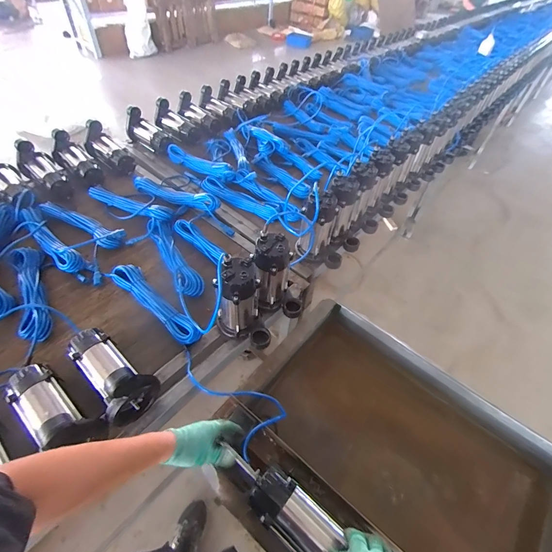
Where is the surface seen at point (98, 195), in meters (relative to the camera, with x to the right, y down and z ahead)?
(-0.653, -0.295, 1.143)

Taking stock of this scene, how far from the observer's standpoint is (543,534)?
0.727 metres

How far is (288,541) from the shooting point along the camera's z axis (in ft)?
1.730

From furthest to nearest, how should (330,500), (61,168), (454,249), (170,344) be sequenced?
(454,249)
(61,168)
(170,344)
(330,500)

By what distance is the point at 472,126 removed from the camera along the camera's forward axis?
5.923 feet

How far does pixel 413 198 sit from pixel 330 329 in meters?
1.609

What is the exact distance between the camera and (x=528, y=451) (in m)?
0.767

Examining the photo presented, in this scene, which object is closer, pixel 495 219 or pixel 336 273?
pixel 336 273

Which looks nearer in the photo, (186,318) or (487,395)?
(186,318)

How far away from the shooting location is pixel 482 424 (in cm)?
79.9

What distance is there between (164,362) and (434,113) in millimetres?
1463

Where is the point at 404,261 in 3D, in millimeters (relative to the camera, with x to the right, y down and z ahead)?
(912, -105, 2214)

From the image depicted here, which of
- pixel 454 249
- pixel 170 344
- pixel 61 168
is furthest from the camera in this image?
pixel 454 249

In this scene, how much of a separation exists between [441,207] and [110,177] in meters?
2.310

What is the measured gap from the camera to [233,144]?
1.437 metres

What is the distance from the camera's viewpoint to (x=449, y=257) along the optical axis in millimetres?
2271

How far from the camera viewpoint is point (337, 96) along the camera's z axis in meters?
1.872

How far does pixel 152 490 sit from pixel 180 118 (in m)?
1.562

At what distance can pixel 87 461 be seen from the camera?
1.418 ft

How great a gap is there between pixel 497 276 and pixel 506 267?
0.112 metres

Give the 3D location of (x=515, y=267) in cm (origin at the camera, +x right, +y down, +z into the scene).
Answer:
(164.7, -5.5, 214.2)

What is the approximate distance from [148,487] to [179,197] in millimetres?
1100

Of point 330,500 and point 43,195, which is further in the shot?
point 43,195
